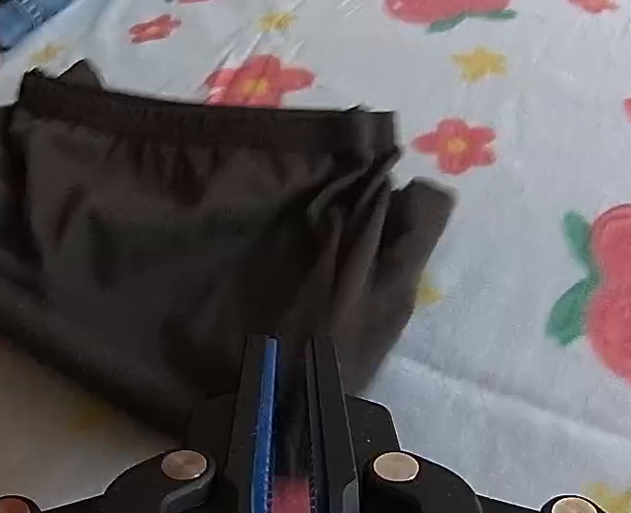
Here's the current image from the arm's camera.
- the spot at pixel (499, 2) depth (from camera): 0.327 m
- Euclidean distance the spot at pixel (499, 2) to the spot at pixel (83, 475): 0.328 m
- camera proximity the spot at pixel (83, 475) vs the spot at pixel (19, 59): the spot at pixel (83, 475)
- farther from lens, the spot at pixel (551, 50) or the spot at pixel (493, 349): the spot at pixel (551, 50)
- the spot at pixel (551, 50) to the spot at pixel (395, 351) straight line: 0.196 m
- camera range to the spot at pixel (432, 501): 0.073 m
